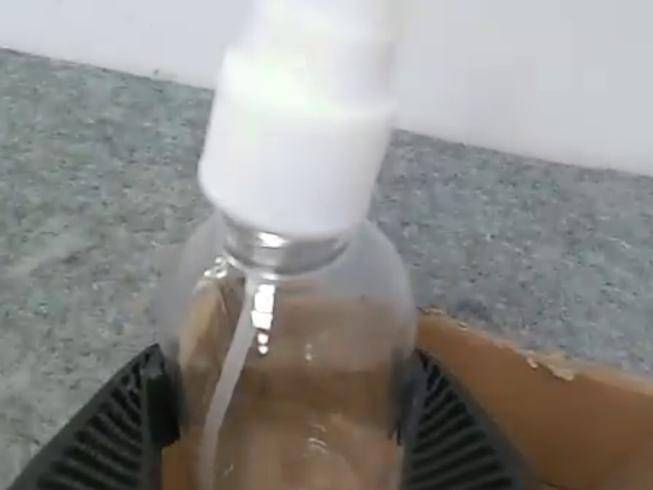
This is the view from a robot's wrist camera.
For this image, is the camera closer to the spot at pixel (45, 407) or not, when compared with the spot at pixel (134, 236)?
Yes.

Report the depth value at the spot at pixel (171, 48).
11.7 in.

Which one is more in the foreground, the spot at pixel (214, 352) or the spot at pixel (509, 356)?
The spot at pixel (214, 352).

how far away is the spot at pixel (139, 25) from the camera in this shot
11.5 in.

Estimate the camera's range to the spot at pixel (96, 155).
10.4 in.

